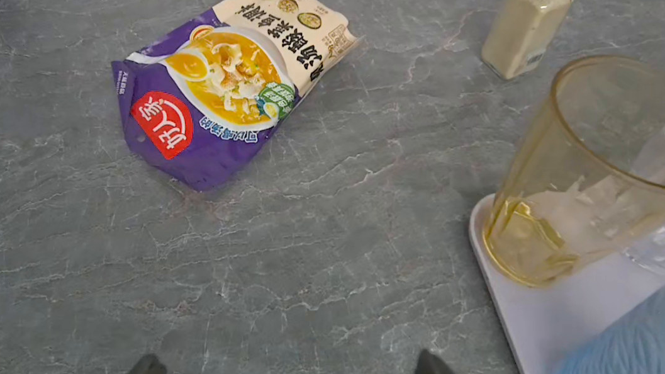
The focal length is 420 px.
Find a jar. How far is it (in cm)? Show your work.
Position in the image: (531, 21)
Endpoints: (504, 0), (559, 28)
Size in the image = √((559 − 504)² + (28 − 0)²) = 62 px
True size ≈ 5.4 cm
Distance from the camera = focal length × true size / size in the image = 420 × 5.4 / 62 = 36.6 cm
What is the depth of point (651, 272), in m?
0.303
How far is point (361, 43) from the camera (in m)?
0.456
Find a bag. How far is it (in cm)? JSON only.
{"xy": [220, 87], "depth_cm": 39.5}
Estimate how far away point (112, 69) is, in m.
0.410
